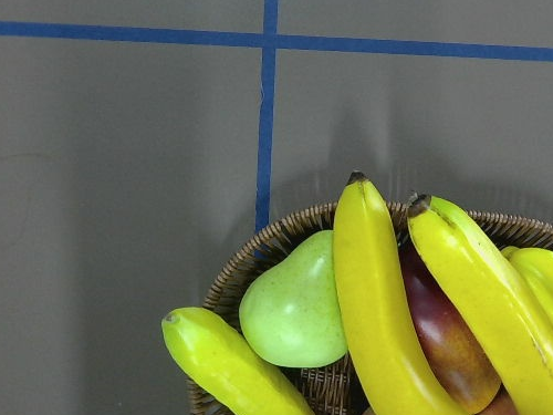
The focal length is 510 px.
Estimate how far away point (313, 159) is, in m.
0.382
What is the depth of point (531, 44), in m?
0.388
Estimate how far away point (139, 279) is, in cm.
37.8
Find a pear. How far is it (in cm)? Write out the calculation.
Position in the image: (292, 301)
Endpoints: (284, 260), (297, 367)
Size in the image = sqrt((297 - 284)^2 + (367 - 260)^2) = 108 px
Actual size: about 6.6 cm
Depth = focal length * actual size / size in the image = 510 * 6.6 / 108 = 31.2 cm
